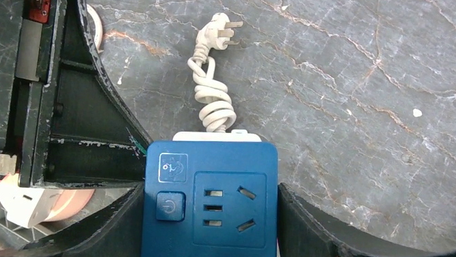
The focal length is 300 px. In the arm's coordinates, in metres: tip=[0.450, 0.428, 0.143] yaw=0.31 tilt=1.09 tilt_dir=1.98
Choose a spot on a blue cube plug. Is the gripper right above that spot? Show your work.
Blue cube plug: at (210, 209)
Where the gripper would land: (212, 188)
Error right in the picture ≈ 0.003 m
Error up in the picture ≈ -0.011 m
Picture right, in the arm's axes = (cos(yaw), sin(yaw)) = (cos(0.31), sin(0.31)) = (0.952, 0.305)
Picture up, in the arm's axes = (-sin(yaw), cos(yaw)) = (-0.305, 0.952)
Move = error right × picture right + error up × picture up = 0.003 × (0.952, 0.305) + (-0.011) × (-0.305, 0.952) = (0.006, -0.010) m
Target = tip + move = (0.450, 0.428) + (0.006, -0.010) = (0.456, 0.418) m
Distance to move = √(0.006² + (-0.010)²) = 0.012 m
Lined up (within 0.02 m)? 0.012 < 0.02, so yes
